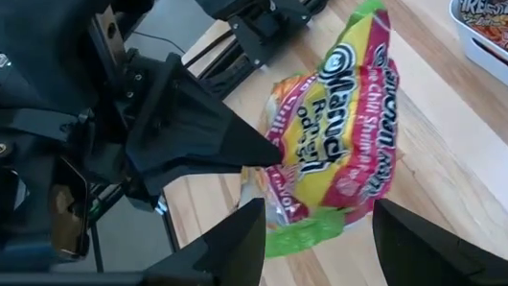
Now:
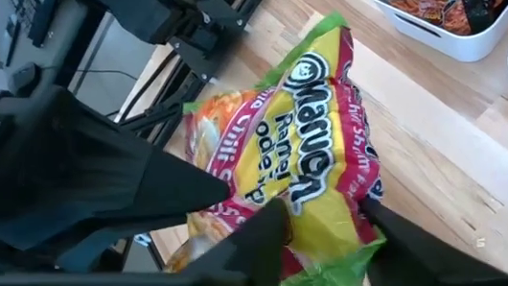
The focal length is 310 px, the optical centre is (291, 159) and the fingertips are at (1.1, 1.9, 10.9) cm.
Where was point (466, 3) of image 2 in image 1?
out of view
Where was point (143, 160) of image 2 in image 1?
[226, 121]
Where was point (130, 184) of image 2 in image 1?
[216, 138]
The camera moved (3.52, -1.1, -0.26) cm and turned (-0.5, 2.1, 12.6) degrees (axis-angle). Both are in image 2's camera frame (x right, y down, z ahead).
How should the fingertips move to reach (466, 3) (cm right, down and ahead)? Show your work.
Same point in image 1: out of view, so can't triangulate
Depth: about 26.0 cm
Right of the camera: about 14.8 cm
Down from the camera: about -13.2 cm
Offset = (right, down, depth) - fingertips = (14.8, -13.2, 26.0) - (1.1, 1.9, 10.9) = (13.7, -15.1, 15.1) cm
Between the fingers? no
